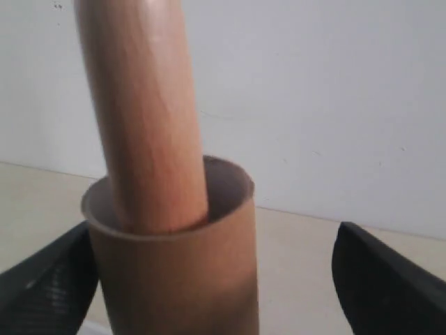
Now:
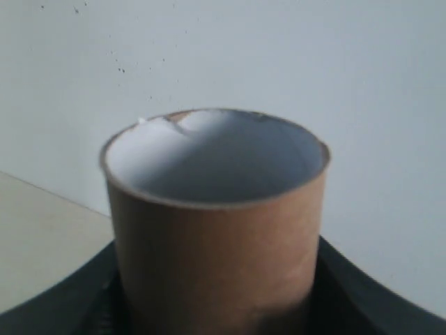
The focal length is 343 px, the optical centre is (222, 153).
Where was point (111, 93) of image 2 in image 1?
[51, 31]
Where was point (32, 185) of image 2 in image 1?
out of view
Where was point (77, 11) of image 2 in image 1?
out of view
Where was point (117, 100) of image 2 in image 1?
[58, 38]
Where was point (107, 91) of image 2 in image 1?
[46, 31]
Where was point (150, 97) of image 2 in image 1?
hidden
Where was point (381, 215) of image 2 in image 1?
[359, 100]
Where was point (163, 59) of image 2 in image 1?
out of view
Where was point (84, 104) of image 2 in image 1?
[25, 52]
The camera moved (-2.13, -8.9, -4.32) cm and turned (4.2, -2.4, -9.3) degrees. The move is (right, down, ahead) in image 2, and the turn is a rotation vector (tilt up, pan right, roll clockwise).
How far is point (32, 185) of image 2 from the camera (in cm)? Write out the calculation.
Match in image 1: out of view, so can't triangulate
Depth by eye ≈ 86.9 cm
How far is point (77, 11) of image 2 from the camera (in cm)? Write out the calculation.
Match in image 1: out of view, so can't triangulate
Depth by eye ≈ 63.4 cm
